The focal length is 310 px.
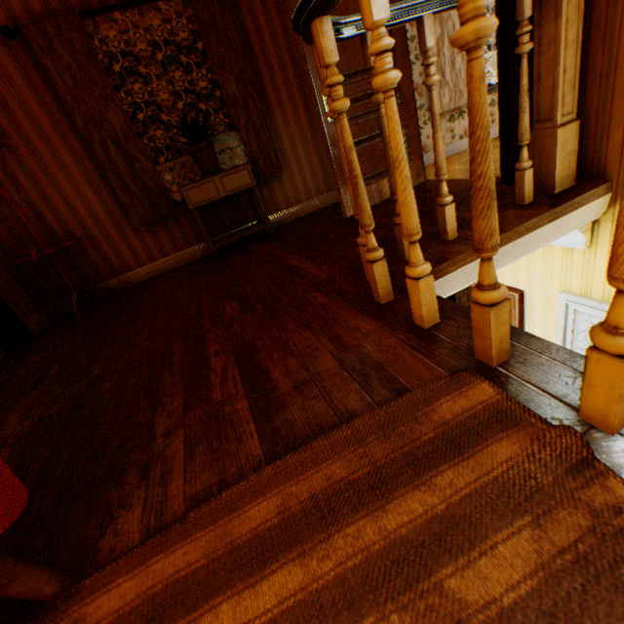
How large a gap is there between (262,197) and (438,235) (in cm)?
270

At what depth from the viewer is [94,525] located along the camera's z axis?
101 centimetres

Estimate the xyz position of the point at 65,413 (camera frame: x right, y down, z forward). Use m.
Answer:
(-1.33, 0.55, 1.69)

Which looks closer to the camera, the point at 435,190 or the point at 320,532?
the point at 320,532

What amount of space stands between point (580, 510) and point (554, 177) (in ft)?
7.70

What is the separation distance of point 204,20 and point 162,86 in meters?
0.79

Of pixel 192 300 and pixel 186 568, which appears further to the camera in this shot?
pixel 192 300

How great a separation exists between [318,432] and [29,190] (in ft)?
13.6

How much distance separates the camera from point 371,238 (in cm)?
152

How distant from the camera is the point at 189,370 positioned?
168cm

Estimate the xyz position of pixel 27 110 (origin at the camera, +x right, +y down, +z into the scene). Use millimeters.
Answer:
(-2843, -2014, 3121)

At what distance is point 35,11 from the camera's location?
2.92m

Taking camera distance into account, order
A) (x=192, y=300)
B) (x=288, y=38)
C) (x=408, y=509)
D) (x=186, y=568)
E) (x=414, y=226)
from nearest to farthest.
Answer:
(x=408, y=509), (x=186, y=568), (x=414, y=226), (x=192, y=300), (x=288, y=38)

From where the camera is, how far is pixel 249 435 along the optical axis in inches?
44.8

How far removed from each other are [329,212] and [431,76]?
2.49 metres

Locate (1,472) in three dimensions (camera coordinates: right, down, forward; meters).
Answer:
(-0.74, 0.38, 0.74)

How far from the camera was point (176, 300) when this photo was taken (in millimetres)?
2836

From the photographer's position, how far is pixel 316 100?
3.05 metres

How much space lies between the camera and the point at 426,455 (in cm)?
83

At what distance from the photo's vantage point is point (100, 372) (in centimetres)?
200

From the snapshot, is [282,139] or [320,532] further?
[282,139]

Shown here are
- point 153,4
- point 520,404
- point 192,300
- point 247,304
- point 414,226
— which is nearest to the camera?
point 520,404

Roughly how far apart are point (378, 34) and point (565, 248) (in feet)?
8.43
